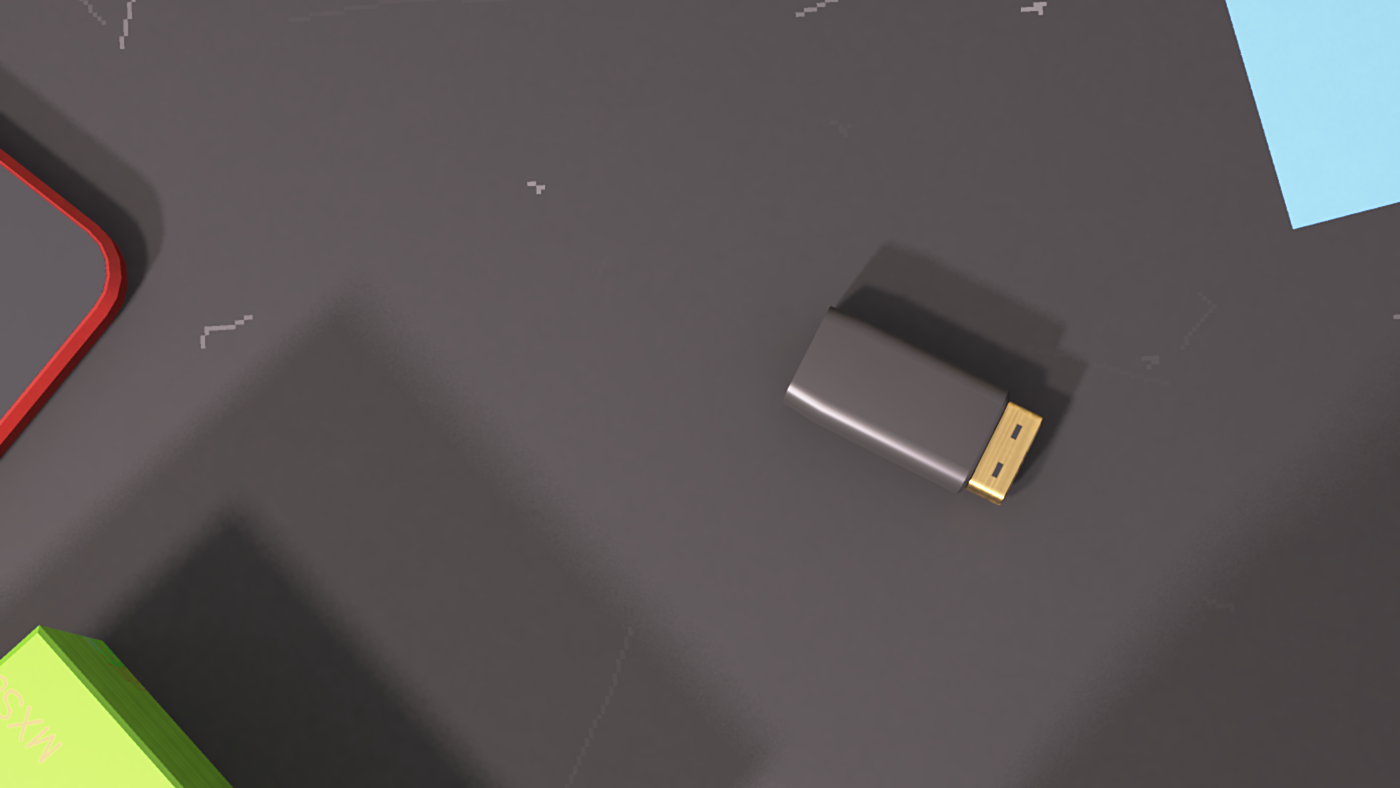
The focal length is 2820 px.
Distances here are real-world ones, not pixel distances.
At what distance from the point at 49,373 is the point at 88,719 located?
67 millimetres

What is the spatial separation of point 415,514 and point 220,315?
0.145ft

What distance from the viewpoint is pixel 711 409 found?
44.0cm

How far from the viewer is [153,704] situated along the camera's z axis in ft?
1.40

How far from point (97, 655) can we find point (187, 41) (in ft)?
0.33

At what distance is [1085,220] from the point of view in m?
0.44

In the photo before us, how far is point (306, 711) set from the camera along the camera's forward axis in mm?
433

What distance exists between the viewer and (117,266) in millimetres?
436

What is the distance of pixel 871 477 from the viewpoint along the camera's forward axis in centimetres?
43.8

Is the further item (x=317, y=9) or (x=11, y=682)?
(x=317, y=9)

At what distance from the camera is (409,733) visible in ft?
1.42

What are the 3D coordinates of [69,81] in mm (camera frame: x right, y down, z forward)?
(-100, -50, 447)

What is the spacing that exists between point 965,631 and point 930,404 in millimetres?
36

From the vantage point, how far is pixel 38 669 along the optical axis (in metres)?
0.39

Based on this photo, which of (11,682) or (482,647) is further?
(482,647)

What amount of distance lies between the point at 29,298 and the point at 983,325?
14.8 centimetres

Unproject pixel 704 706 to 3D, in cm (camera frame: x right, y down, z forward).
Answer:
(0.1, 4.8, 43.3)

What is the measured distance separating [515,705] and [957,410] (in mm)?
82

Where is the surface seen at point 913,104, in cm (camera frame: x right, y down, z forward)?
(3.4, -4.6, 44.7)

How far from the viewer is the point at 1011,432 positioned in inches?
16.96
